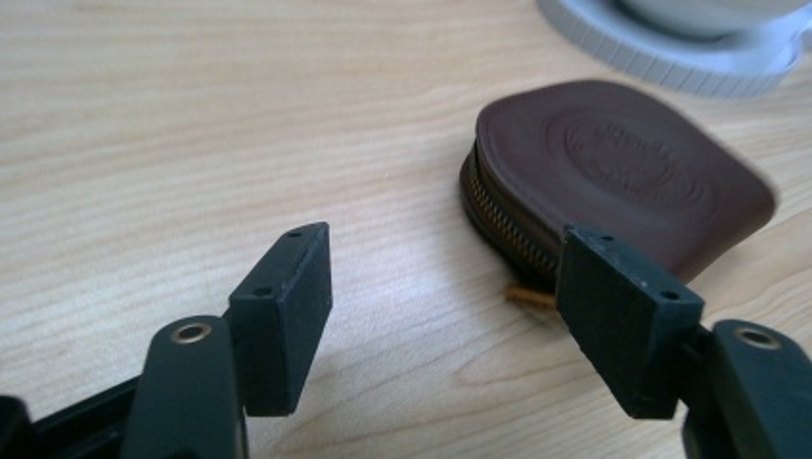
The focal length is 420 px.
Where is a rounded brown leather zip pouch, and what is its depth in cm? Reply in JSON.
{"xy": [590, 157], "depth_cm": 14.3}
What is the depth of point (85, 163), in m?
0.143
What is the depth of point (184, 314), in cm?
11.8
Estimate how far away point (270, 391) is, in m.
0.072
